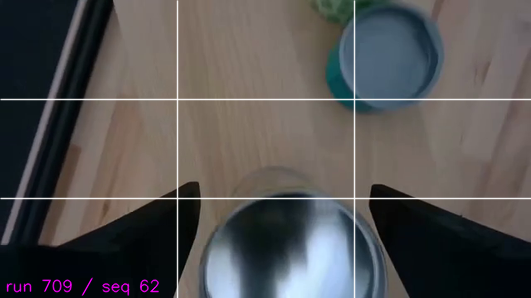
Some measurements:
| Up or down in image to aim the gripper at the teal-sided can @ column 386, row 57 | up |
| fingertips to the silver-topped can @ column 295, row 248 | 0.9 inches |
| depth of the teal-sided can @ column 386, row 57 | 6.6 inches |
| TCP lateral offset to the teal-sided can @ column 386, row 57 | right by 2.5 inches |
